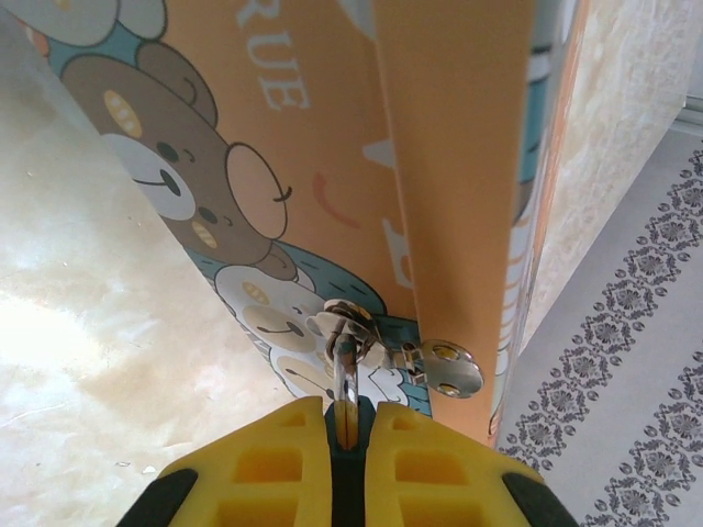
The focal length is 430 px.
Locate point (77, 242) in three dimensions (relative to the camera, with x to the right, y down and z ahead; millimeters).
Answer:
(-79, -7, 127)

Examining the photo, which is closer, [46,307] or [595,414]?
[46,307]

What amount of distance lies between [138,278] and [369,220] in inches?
4.37

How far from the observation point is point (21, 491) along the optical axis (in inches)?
6.03

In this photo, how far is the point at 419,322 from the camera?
0.255ft

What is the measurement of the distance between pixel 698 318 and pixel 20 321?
74.3 cm

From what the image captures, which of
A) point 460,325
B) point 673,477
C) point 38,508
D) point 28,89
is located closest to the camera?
point 460,325

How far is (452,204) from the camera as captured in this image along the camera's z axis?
0.054m

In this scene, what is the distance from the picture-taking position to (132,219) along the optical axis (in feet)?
0.445

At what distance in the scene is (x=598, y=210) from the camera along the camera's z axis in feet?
1.793

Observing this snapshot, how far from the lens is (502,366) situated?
3.08 inches

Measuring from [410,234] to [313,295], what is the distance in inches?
1.38

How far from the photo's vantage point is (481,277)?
61mm

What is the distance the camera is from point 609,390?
60.8cm

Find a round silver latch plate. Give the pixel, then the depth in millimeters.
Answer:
(453, 368), 84 millimeters

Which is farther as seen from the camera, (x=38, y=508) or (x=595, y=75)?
(x=595, y=75)

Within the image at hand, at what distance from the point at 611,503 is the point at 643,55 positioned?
543 mm

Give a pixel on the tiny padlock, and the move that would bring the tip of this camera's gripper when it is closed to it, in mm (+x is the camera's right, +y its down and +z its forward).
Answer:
(346, 372), offset (0, -14, -10)

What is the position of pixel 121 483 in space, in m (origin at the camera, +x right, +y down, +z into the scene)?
(-0.097, 0.094, 0.185)
